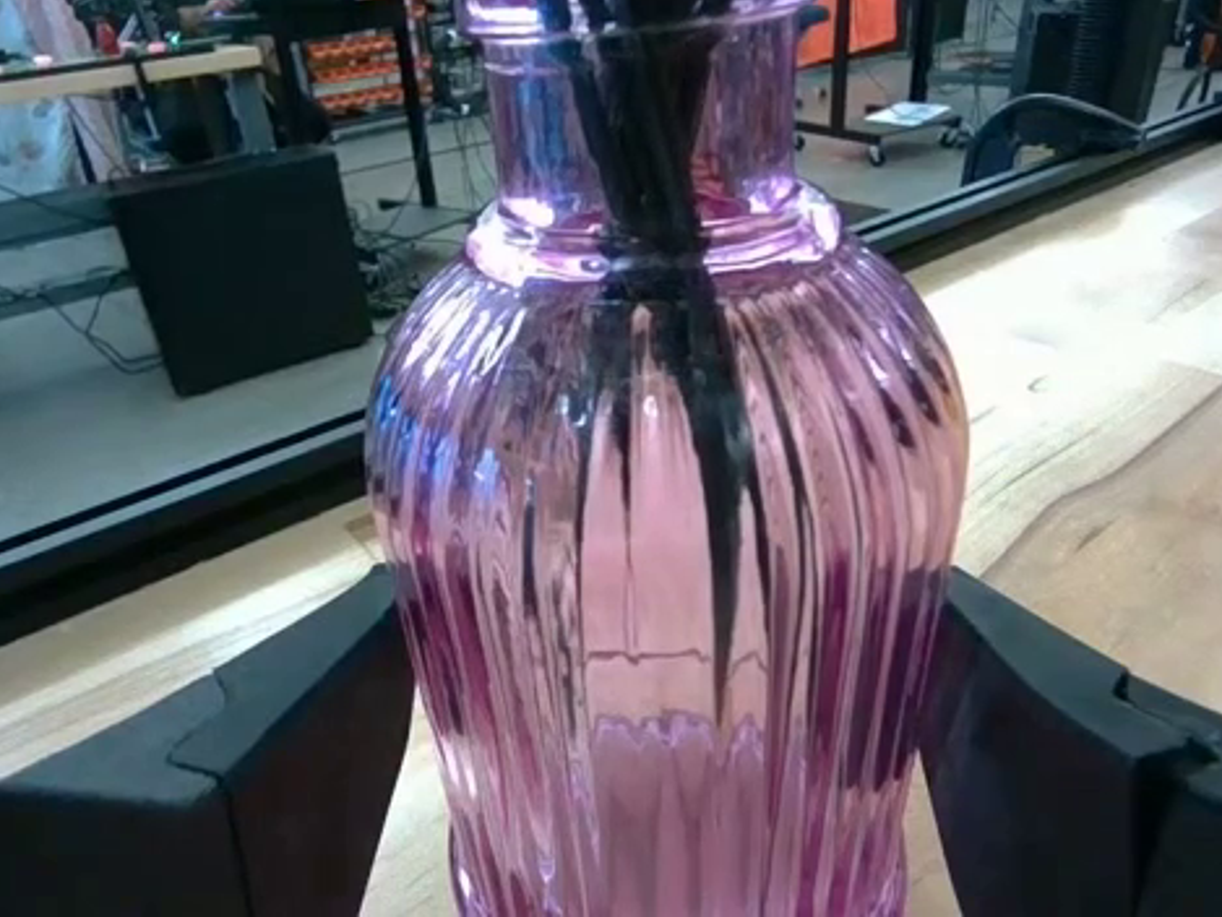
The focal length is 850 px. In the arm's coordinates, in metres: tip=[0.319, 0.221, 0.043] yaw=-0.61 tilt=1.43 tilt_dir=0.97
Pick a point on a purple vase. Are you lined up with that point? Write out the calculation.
Purple vase: pixel (665, 553)
Where the gripper would land if it went straight down: (650, 872)
Gap right in the image ≈ 0.001 m
Gap up in the image ≈ -0.026 m (measured in the arm's xy plane; from this camera angle, the point appears above the landing spot)
Image right, in the arm's axes = (cos(yaw), sin(yaw)) = (cos(-0.61), sin(-0.61)) = (0.820, -0.573)
Image up, in the arm's axes = (-sin(yaw), cos(yaw)) = (0.573, 0.820)
Move = gap right × image right + gap up × image up = 0.001 × (0.820, -0.573) + (-0.026) × (0.573, 0.820) = (-0.014, -0.022) m
New position = tip + move = (0.319, 0.221) + (-0.014, -0.022) = (0.305, 0.199) m
Distance to move = √((-0.014)² + (-0.022)²) = 0.026 m
Lined up (within 0.02 m)? 0.026 ≥ 0.02, so no
